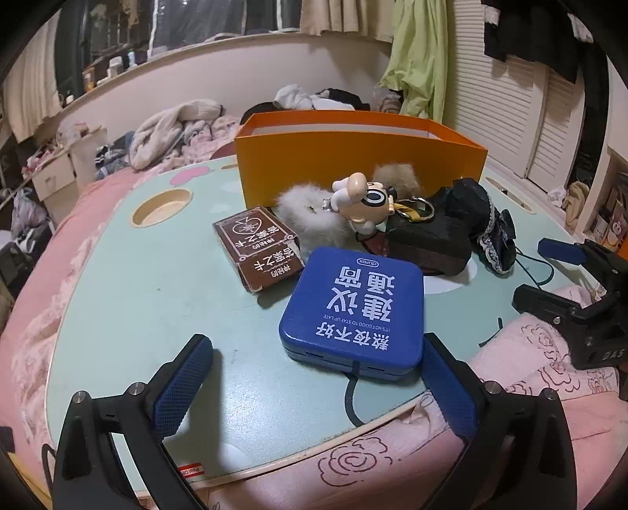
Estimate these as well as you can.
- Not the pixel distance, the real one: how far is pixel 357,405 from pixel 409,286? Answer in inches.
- Looks like 2.4 in.
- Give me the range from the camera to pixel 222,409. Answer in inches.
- Pixel 222,409 sits about 3.5 in away.
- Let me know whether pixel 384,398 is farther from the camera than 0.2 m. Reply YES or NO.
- NO
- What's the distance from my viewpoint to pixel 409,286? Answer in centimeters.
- Roughly 11.2 cm.
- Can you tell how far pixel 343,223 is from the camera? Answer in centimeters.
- Its depth is about 14.5 cm.
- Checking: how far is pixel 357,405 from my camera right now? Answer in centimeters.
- 9.2 cm or so.
